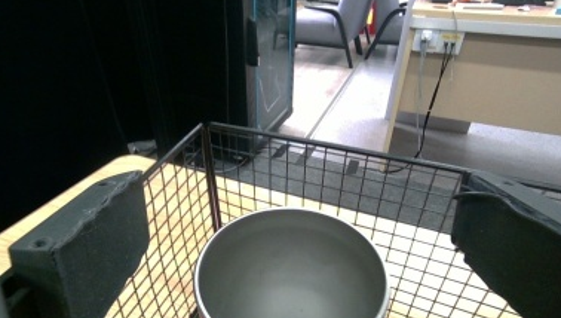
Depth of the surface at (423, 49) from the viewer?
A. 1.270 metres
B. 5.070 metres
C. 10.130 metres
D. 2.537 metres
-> A.
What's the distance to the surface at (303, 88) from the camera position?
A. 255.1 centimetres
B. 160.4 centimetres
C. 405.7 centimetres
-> A.
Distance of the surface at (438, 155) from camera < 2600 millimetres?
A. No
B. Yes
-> B.
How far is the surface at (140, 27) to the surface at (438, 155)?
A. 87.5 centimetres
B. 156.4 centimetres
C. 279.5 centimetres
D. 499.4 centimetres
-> B.
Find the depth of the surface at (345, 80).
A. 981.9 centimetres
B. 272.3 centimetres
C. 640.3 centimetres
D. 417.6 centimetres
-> B.
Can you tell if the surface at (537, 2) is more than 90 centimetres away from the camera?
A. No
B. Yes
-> B.
